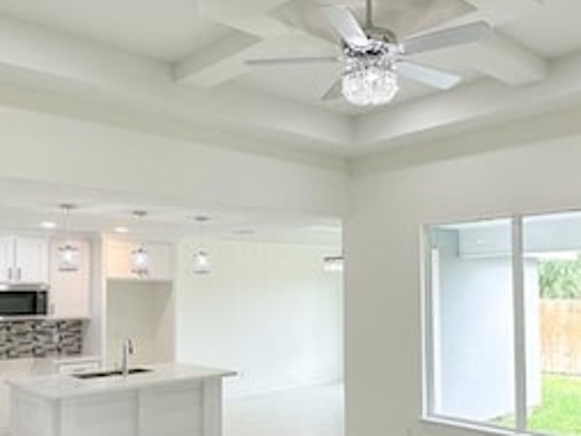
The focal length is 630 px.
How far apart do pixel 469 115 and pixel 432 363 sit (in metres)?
2.17

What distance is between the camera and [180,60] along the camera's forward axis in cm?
445

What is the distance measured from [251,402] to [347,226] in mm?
4112

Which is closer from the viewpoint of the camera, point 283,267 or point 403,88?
point 403,88

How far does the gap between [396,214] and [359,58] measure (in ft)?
9.86

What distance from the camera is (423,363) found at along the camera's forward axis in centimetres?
542

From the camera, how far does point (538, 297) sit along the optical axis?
4.80m

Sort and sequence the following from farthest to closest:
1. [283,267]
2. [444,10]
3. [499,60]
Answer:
[283,267], [499,60], [444,10]

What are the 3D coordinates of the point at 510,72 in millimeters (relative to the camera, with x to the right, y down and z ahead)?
(1485, -964, 4237)

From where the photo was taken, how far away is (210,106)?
474cm

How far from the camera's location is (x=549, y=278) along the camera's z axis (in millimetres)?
4750

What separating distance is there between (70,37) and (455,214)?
321cm

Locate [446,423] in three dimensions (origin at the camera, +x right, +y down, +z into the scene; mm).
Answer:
(1336, 1756, 5152)

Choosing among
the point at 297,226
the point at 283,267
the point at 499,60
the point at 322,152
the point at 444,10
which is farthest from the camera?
the point at 283,267

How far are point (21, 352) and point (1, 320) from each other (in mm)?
521

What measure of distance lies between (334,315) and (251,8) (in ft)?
28.5

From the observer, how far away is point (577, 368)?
451 cm

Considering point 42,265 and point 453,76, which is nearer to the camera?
point 453,76

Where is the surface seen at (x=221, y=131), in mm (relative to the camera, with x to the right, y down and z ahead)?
(-549, -683, 5190)

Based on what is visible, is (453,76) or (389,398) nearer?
(453,76)

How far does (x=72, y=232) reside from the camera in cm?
811

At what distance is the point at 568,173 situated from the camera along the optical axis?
4554mm

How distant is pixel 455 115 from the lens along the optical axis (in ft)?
16.2
